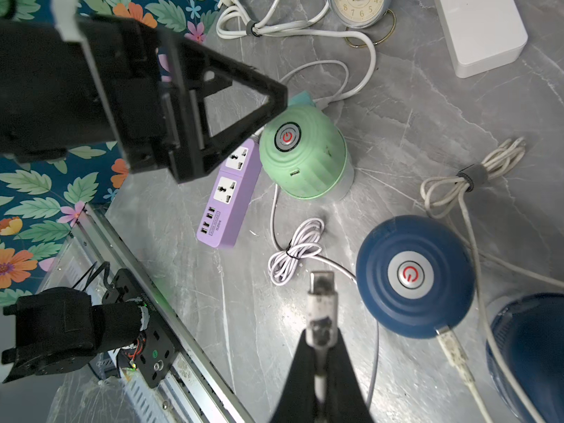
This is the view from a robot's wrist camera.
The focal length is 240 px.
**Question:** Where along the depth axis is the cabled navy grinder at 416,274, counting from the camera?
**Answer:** Roughly 15.1 cm

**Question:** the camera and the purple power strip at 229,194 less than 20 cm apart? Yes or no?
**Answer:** No

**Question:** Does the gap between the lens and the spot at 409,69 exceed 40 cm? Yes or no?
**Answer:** No

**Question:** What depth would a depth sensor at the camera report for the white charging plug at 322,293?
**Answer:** Roughly 7.3 cm

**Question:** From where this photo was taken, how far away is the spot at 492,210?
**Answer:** Roughly 21.9 cm

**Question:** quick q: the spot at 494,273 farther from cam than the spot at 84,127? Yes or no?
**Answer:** Yes

